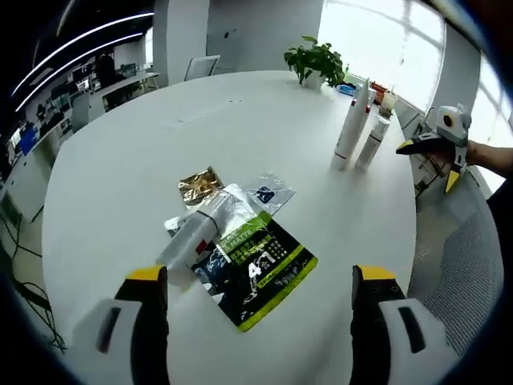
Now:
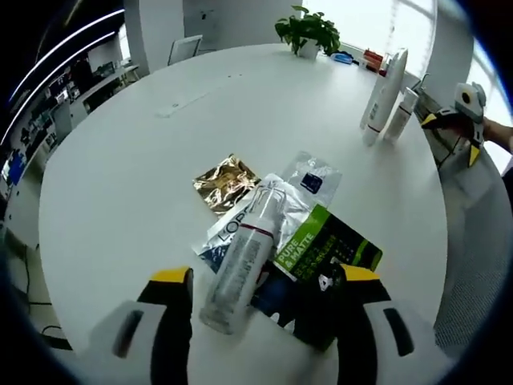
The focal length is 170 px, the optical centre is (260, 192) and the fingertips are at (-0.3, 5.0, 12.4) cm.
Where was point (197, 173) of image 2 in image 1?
[181, 177]
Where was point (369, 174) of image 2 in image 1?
[325, 194]
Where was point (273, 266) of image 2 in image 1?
[215, 248]
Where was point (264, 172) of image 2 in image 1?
[230, 182]
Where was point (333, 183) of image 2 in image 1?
[284, 197]
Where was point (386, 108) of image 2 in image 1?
[350, 136]
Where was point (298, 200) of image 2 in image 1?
[248, 205]
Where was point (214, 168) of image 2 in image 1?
[194, 175]
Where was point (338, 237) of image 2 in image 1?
[275, 238]
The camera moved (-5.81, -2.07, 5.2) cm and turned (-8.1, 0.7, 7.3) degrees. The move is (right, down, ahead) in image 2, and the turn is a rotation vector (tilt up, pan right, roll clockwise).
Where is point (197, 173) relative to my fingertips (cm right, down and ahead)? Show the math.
In image 1: (181, 177)
Lens distortion: too large to triangulate
Estimated depth ≈ 19.8 cm
Right of the camera ≈ -7.7 cm
Down from the camera ≈ -2.3 cm
From the fingertips = (right, down, depth) - fingertips = (-7.7, -2.3, 19.8) - (-0.3, 5.0, 12.4) = (-7.4, -7.3, 7.4) cm
Between the fingers? no
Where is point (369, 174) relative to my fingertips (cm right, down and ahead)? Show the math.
In image 1: (325, 194)
Lens distortion: too large to triangulate
Estimated depth ≈ 20.7 cm
Right of the camera ≈ 15.8 cm
Down from the camera ≈ -2.6 cm
From the fingertips = (right, down, depth) - fingertips = (15.8, -2.6, 20.7) - (-0.3, 5.0, 12.4) = (16.1, -7.6, 8.3) cm
Between the fingers? no
